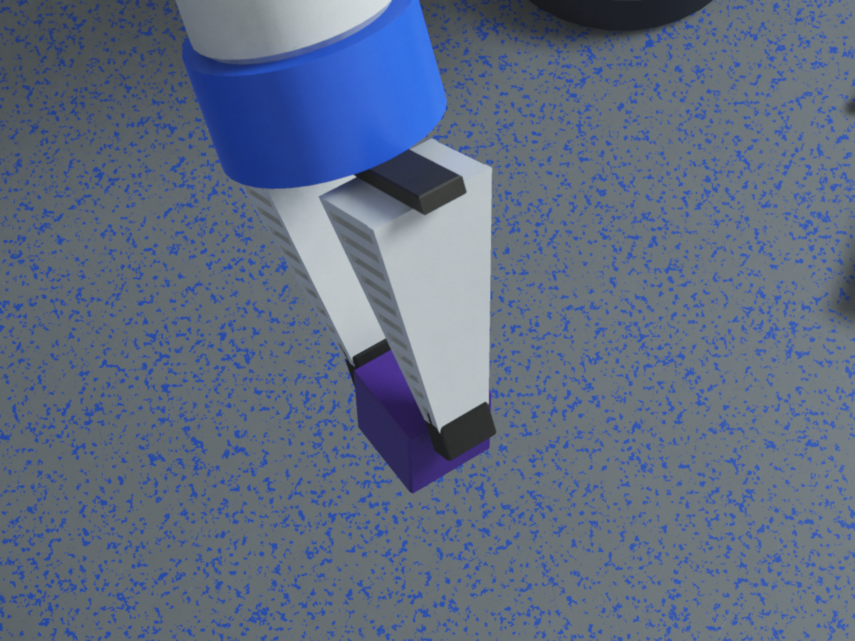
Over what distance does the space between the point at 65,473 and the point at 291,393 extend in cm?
10.8

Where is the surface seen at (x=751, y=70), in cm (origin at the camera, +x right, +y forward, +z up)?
(16.1, 82.8, 12.5)

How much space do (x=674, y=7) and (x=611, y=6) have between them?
33mm

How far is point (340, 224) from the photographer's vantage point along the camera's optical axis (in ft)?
1.55

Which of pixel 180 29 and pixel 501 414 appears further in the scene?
pixel 180 29

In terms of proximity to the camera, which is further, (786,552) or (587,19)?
(587,19)

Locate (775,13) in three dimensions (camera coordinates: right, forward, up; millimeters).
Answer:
(176, 840, 155)

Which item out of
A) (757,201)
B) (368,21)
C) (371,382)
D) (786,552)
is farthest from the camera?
(757,201)

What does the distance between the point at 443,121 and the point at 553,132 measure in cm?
5.5

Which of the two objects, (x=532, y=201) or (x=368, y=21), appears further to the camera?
(x=532, y=201)

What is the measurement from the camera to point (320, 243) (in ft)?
1.75

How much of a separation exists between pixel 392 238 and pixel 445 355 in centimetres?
5.5

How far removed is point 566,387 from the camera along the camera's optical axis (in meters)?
0.77

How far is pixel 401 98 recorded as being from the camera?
18.26 inches

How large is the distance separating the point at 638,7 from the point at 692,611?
0.29 meters

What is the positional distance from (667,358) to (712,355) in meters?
0.02

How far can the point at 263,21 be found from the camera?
44.4 centimetres

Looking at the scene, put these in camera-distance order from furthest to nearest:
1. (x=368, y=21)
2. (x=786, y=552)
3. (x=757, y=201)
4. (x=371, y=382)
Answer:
1. (x=757, y=201)
2. (x=786, y=552)
3. (x=371, y=382)
4. (x=368, y=21)

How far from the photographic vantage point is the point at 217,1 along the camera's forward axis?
1.460 ft

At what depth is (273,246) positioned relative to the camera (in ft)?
2.61

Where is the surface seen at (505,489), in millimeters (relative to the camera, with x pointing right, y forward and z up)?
(35, 748, -76)

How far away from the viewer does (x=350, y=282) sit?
544 mm

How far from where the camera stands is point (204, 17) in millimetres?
451
